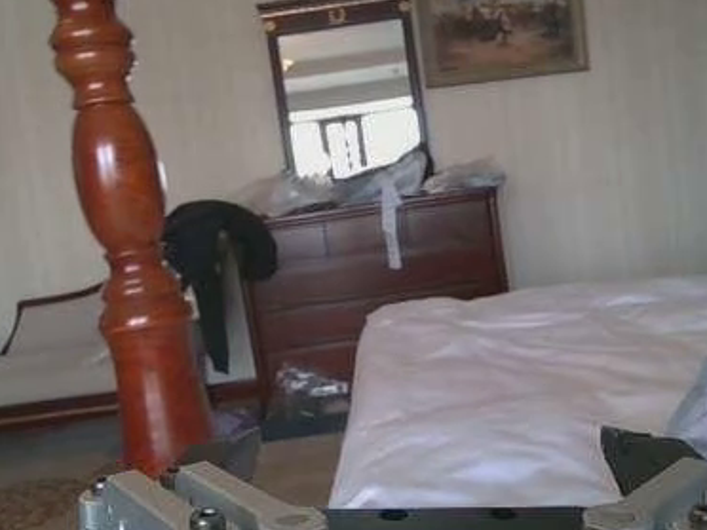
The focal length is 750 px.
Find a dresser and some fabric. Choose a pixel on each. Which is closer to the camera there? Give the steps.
Dresser: at (306, 314), depth ≈ 332.8 cm
Fabric: at (192, 232), depth ≈ 296.3 cm
Comparison: 296.3 < 332.8
Answer: fabric
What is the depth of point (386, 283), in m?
3.31
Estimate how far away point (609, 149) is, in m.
3.76
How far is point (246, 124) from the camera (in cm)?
371.8
